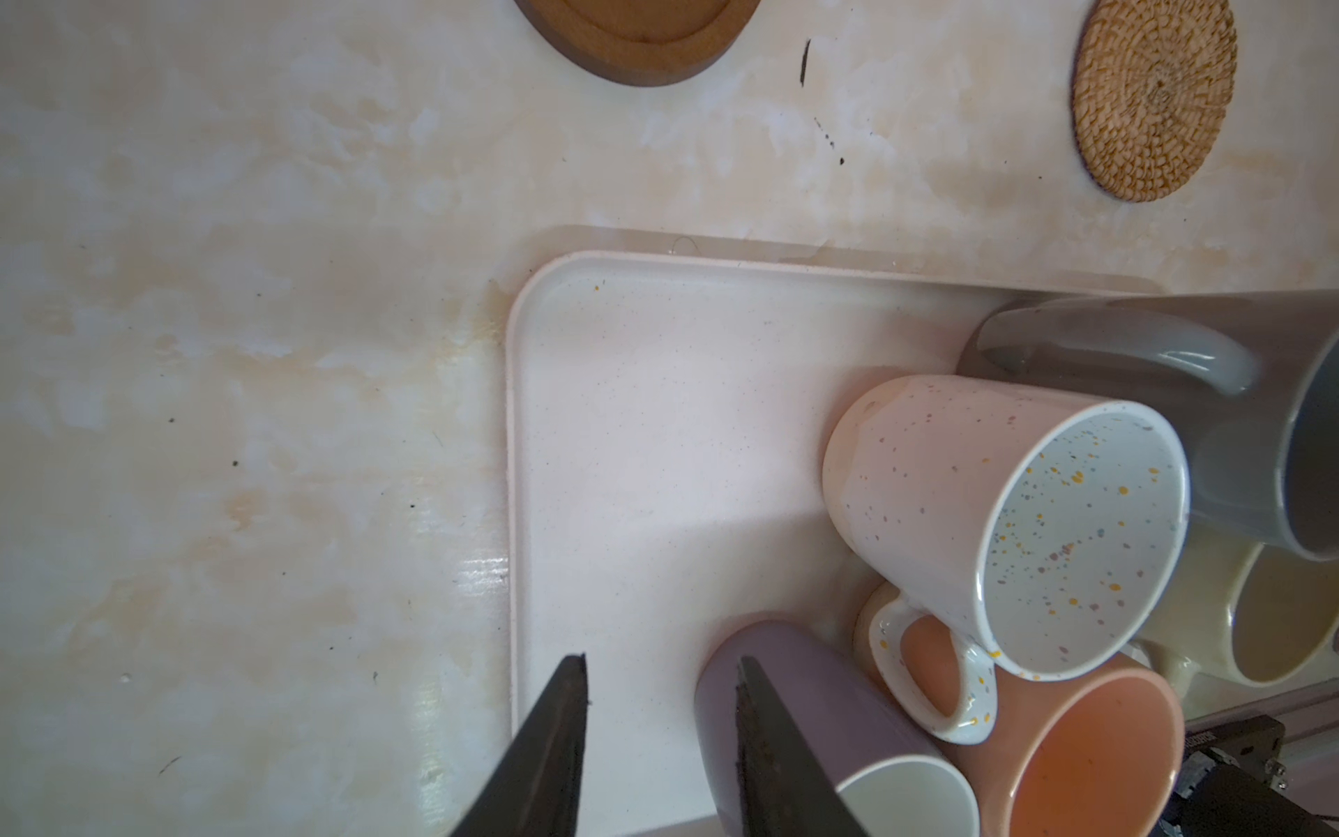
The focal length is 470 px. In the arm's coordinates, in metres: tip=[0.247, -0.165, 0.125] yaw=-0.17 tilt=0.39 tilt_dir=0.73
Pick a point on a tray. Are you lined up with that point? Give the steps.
Tray: at (690, 370)
Going straight down, the gripper lands at: (588, 492)
Gap right in the picture ≈ 0.046 m
Gap up in the picture ≈ 0.047 m
Picture right, in the arm's axes = (cos(yaw), sin(yaw)) = (cos(-0.17), sin(-0.17)) = (0.986, -0.169)
Picture up, in the arm's axes = (-sin(yaw), cos(yaw)) = (0.169, 0.986)
Move = gap right · picture right + gap up · picture up = 0.046 · (0.986, -0.169) + 0.047 · (0.169, 0.986) = (0.053, 0.039) m
Goal = tip + move = (0.247, -0.165) + (0.053, 0.039) = (0.300, -0.126) m
Length of the move = √(0.053² + 0.039²) = 0.066 m
Lined up (within 0.02 m)? 0.066 ≥ 0.02, so no
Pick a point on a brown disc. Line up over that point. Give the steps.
Brown disc: at (1155, 71)
Going straight down, the gripper lands at: (588, 492)
Gap right in the picture ≈ 0.294 m
Gap up in the picture ≈ 0.185 m
Picture right, in the arm's axes = (cos(yaw), sin(yaw)) = (cos(-0.17), sin(-0.17)) = (0.986, -0.169)
Picture up, in the arm's axes = (-sin(yaw), cos(yaw)) = (0.169, 0.986)
Move = gap right · picture right + gap up · picture up = 0.294 · (0.986, -0.169) + 0.185 · (0.169, 0.986) = (0.321, 0.133) m
Goal = tip + move = (0.247, -0.165) + (0.321, 0.133) = (0.568, -0.032) m
Length of the move = √(0.321² + 0.133²) = 0.347 m
Lined up already (within 0.02 m)? 0.347 ≥ 0.02, so no
